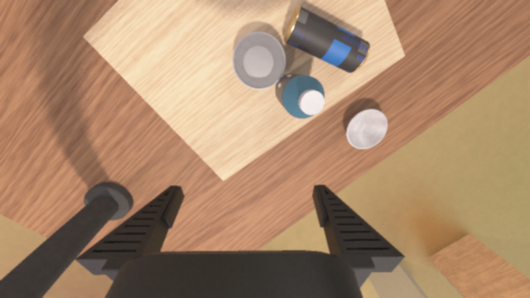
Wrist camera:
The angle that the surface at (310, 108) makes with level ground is 0 deg.
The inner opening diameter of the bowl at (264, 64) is 8.2 centimeters.
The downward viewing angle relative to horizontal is 67 deg.
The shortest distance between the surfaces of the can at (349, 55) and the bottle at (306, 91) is 3.5 centimeters.
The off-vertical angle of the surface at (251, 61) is 90 deg.
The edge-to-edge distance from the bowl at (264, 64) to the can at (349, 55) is 1.0 centimeters.
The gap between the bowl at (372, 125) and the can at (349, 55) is 7.4 centimeters.
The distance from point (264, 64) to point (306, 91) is 14.0 centimeters.
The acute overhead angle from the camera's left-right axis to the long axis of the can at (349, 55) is 22 deg.
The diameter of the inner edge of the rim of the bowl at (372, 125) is 7.6 centimeters.
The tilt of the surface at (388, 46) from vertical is 90 deg.
